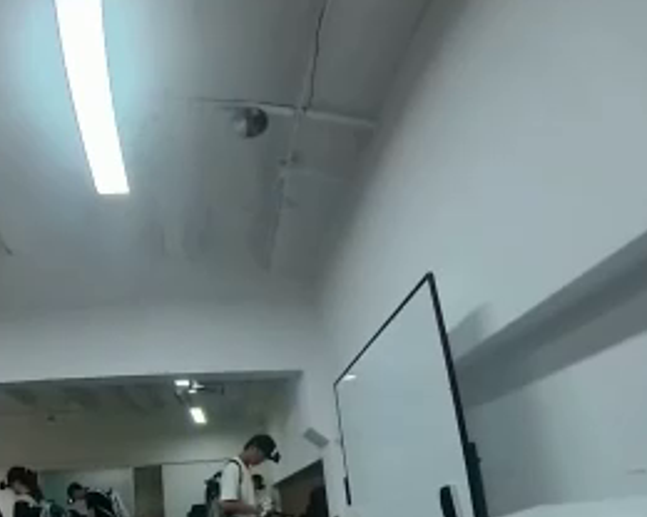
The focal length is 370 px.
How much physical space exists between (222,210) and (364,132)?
4.272 feet

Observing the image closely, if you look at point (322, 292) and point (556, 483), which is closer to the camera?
point (556, 483)

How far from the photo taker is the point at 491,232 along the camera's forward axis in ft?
4.039

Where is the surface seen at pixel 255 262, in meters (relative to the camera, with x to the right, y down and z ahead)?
(-0.643, 0.022, 3.667)

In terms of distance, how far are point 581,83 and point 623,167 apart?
304 mm

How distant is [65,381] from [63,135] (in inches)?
72.57

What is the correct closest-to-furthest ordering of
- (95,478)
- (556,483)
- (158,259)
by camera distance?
(556,483) → (158,259) → (95,478)

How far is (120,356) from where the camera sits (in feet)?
9.479

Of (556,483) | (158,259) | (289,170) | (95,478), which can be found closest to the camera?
(556,483)

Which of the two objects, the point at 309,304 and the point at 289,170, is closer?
the point at 289,170

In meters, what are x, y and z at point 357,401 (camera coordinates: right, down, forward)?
(0.166, 0.715, 1.813)

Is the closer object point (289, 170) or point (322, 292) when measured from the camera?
point (289, 170)

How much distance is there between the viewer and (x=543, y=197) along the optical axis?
101.6cm

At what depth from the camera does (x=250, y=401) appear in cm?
529.1

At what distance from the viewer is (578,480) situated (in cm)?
80.3

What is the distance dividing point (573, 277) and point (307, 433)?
2.655 metres

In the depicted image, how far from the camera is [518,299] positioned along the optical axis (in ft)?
3.427

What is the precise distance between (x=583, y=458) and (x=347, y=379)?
136.7cm

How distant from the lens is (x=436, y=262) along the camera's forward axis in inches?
61.35

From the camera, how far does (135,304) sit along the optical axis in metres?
3.170

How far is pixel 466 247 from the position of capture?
136.0cm

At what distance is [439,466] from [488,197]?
92.2cm

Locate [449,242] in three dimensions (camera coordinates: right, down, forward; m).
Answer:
(0.488, -0.080, 1.483)
